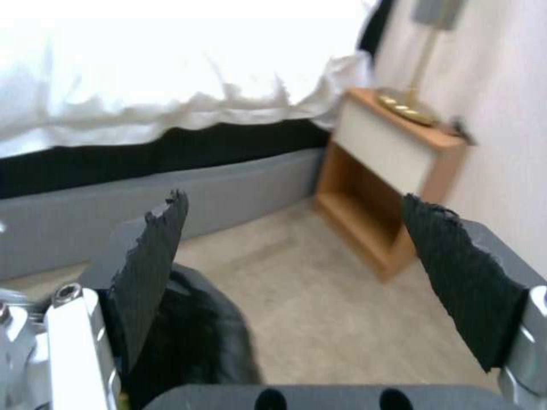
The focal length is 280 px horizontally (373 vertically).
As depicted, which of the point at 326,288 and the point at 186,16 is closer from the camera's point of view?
the point at 186,16

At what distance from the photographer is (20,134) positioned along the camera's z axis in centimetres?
53.7

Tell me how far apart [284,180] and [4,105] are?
824 mm

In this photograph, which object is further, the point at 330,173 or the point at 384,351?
the point at 330,173

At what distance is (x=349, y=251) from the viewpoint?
114.4cm

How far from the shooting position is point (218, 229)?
0.996 metres

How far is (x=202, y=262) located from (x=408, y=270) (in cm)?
84.2

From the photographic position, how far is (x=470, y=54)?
3.414 ft

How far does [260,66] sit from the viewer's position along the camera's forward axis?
31.75 inches

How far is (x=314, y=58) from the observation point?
831 mm

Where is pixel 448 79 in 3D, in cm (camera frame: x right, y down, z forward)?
(69.4, -37.4, 110.1)

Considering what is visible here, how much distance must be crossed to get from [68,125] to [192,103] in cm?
26.7

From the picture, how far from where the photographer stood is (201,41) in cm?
67.5

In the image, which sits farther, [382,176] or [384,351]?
[382,176]

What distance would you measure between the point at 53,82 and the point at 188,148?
0.339 meters

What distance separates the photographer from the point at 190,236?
0.931 metres

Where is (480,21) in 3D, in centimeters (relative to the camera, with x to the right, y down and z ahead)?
(74.9, -50.1, 100.9)
